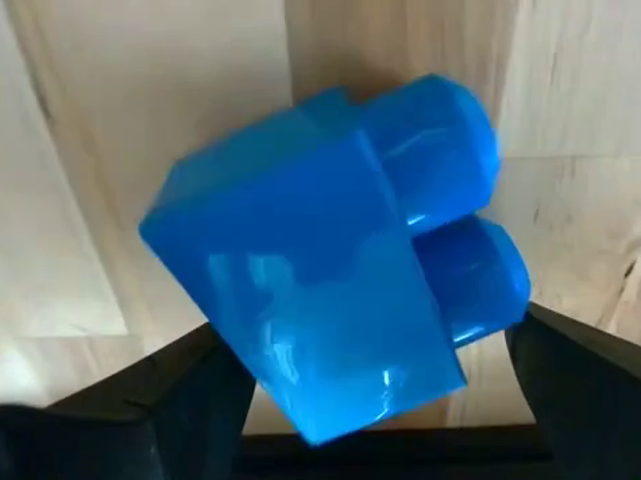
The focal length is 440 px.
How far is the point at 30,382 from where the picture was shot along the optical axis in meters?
0.142

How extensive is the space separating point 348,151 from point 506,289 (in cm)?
4.1

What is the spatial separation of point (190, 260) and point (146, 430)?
2.5cm

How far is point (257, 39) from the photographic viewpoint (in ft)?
0.282

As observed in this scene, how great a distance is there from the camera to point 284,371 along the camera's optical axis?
0.259 feet

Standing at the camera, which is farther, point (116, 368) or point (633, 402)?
point (116, 368)

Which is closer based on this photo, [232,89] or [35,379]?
[232,89]

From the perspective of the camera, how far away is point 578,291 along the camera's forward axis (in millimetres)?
120

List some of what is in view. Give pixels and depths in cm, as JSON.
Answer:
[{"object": "blue block", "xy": [339, 255], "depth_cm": 7.1}]

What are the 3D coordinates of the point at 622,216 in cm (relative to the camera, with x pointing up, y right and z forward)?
(0.6, 7.7, 10.6)

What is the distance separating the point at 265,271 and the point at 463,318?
0.039 metres

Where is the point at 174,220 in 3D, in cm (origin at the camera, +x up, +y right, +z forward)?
(0.3, -2.2, 6.8)

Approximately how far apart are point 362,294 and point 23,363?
120 mm

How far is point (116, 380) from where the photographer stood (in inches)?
2.65

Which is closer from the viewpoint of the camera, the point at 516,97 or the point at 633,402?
the point at 633,402

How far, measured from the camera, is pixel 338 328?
0.250 feet

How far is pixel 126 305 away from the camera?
0.125 metres

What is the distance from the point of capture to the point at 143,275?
0.389ft
